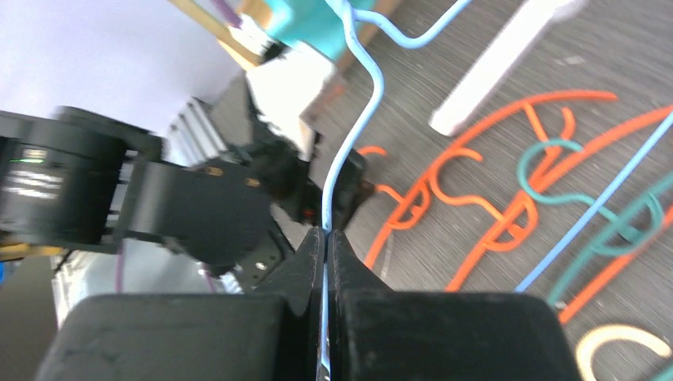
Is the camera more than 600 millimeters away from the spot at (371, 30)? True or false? false
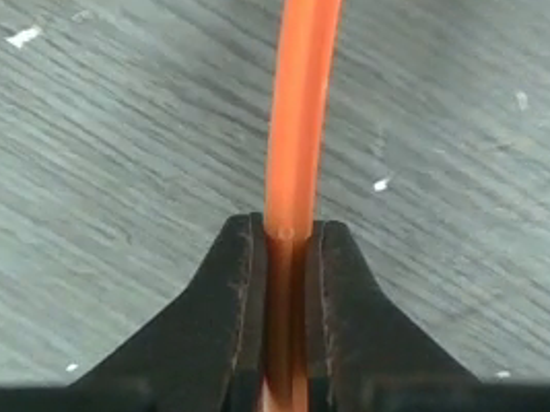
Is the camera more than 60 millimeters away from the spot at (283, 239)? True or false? true
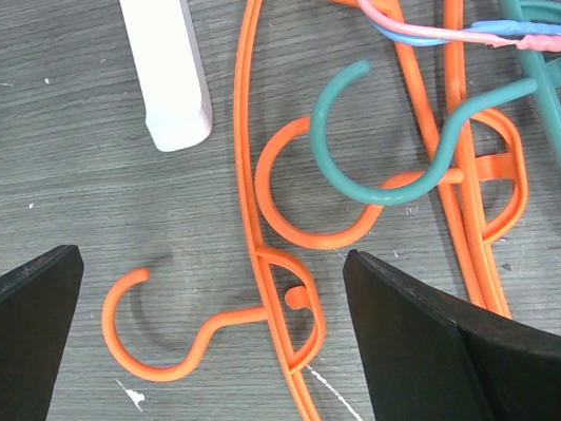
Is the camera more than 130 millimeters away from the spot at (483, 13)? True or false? true
